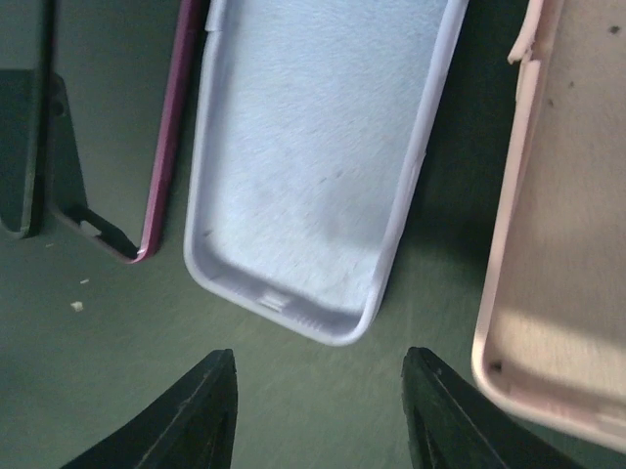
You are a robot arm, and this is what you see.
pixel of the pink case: (567, 225)
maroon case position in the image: (118, 108)
